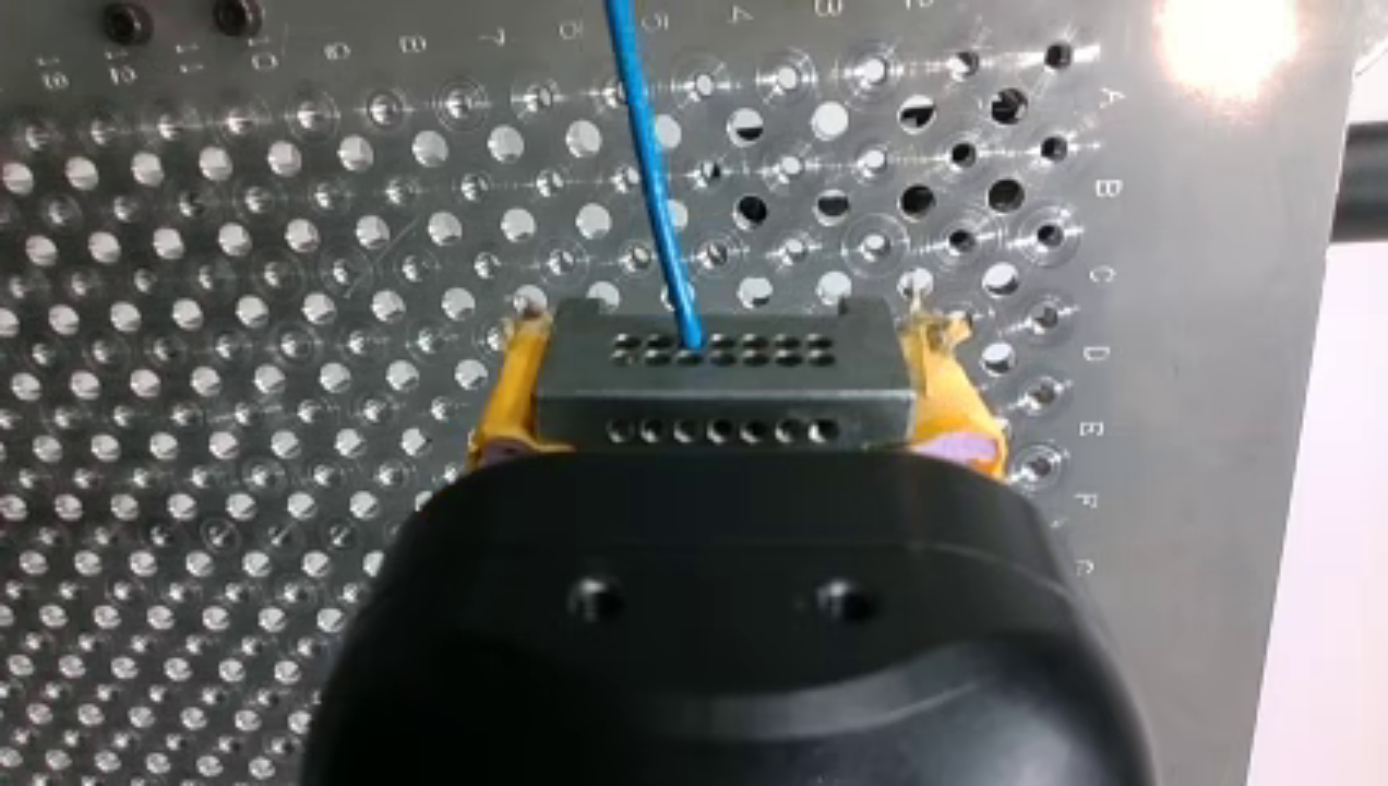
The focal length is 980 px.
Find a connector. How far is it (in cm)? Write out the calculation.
Location: (721, 407)
Edge pixels: (541, 373), (908, 373)
Span in pixels = 908 - 541 = 367 px
True span: about 4.3 cm
Distance from the camera = focal length * true span / span in pixels = 980 * 4.3 / 367 = 11.5 cm
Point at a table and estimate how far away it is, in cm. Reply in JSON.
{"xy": [247, 247], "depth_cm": 26.7}
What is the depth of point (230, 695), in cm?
32.8
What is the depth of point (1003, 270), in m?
0.241
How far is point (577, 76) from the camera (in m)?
0.237
